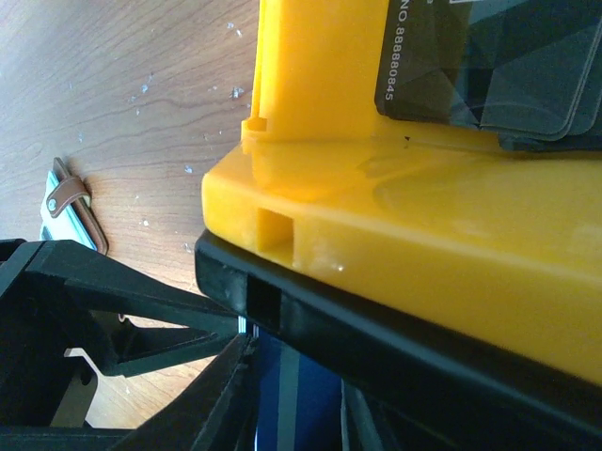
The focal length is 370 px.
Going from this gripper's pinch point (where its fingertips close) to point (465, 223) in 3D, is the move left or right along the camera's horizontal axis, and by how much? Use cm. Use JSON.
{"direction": "right", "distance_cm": 1.7}

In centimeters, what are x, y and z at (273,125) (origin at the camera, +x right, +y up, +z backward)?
(-0.7, 2.5, -9.3)

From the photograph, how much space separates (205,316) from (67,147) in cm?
26.4

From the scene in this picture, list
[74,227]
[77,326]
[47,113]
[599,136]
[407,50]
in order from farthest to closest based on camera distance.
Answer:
[47,113], [74,227], [77,326], [407,50], [599,136]

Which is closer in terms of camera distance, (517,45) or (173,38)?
(517,45)

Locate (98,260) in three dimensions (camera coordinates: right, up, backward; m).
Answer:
(-0.075, -0.014, -0.136)

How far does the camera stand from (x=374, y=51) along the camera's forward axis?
0.358 feet

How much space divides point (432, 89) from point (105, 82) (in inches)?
8.94

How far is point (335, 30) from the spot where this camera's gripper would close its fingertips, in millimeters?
84

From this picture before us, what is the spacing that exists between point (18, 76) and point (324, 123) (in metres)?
0.41

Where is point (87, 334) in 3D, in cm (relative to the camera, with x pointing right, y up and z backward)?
(-8.4, -4.4, -14.4)

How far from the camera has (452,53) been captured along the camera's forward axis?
94mm

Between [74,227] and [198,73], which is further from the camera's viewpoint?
[74,227]

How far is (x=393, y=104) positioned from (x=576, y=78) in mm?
46

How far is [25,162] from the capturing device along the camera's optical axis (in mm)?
408

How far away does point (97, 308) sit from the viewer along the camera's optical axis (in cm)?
13.3

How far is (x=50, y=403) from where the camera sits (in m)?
0.13

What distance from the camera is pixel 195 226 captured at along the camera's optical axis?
8.08 inches

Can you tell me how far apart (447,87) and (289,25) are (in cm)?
4.4

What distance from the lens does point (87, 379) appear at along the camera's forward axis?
0.15m

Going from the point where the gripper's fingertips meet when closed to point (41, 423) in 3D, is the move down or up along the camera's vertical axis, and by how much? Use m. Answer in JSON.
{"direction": "down", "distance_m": 0.038}

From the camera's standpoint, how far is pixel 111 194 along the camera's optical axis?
27.2cm

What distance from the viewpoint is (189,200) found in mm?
204

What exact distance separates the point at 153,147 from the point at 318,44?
0.15m

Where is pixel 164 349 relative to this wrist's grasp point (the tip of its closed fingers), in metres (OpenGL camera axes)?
(-0.058, -0.020, -0.056)

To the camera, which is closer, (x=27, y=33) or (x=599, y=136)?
(x=599, y=136)

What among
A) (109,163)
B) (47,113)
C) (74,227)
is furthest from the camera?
(47,113)
